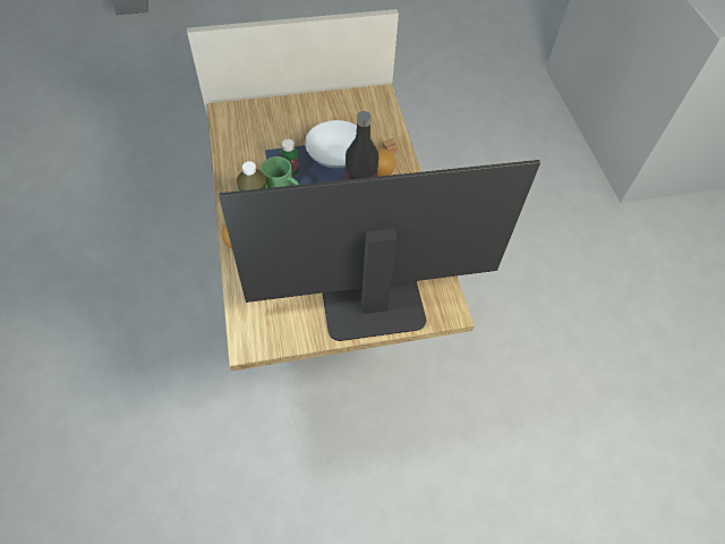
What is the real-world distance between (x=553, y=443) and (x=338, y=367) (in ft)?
2.314

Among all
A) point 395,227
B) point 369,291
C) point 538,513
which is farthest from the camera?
point 538,513

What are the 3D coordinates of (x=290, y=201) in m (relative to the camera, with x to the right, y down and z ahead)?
(-0.122, -0.120, 1.015)

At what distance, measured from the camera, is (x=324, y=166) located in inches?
60.83

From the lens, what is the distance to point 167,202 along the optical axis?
229.8 centimetres

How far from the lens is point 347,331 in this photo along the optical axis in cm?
130.7

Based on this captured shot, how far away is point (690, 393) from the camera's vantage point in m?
1.936

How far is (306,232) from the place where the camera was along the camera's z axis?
109.5cm

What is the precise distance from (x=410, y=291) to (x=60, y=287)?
4.445ft

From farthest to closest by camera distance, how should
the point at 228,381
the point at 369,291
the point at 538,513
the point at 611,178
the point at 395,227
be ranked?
1. the point at 611,178
2. the point at 228,381
3. the point at 538,513
4. the point at 369,291
5. the point at 395,227

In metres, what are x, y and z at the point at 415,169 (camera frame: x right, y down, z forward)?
(0.140, -0.272, 1.591)

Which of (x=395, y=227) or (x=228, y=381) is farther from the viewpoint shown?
(x=228, y=381)

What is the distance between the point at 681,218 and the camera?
92.16 inches

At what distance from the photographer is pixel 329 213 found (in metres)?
1.060

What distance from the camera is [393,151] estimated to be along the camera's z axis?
63.24 inches

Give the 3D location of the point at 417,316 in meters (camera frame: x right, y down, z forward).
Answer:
(0.122, 0.100, 1.333)

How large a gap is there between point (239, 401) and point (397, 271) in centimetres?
86.5

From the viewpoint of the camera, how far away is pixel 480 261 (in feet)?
4.201

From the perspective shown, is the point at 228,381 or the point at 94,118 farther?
the point at 94,118

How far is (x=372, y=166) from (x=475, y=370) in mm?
899

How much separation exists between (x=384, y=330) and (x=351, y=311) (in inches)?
3.40

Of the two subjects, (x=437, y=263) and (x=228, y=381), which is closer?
(x=437, y=263)

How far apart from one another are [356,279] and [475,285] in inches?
38.37
